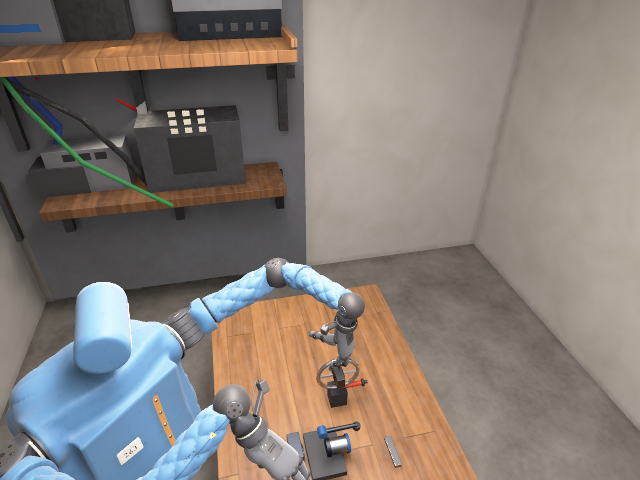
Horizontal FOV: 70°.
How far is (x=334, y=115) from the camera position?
344.3cm

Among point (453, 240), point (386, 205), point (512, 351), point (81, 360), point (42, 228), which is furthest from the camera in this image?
point (453, 240)

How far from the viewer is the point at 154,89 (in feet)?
9.095

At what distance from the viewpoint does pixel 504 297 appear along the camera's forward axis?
385.6 cm

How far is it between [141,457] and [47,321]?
2932 mm

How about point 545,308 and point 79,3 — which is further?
point 545,308

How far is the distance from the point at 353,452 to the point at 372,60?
2594 mm

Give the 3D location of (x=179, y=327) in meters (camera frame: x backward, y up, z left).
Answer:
(-1.286, -0.248, 0.398)

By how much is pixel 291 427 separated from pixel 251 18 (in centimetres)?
205.5

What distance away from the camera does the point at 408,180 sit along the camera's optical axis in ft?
12.870

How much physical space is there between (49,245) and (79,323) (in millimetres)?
2571

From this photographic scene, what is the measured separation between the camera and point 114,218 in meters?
3.180

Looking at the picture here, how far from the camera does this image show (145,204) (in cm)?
274.6

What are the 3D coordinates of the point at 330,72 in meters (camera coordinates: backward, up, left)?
(-3.256, 1.201, -0.075)

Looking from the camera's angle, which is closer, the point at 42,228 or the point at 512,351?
the point at 42,228

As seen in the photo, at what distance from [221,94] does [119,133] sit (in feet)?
2.260

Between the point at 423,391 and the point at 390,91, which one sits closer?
the point at 423,391

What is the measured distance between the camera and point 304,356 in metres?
2.310

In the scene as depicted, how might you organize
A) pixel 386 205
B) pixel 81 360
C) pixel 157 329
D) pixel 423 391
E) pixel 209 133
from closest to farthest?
1. pixel 81 360
2. pixel 157 329
3. pixel 423 391
4. pixel 209 133
5. pixel 386 205

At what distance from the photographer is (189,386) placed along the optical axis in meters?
1.356

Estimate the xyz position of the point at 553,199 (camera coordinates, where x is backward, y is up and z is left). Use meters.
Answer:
(-3.329, 0.297, -1.711)

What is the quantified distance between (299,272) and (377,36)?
8.043 feet

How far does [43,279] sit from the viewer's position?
143.92 inches
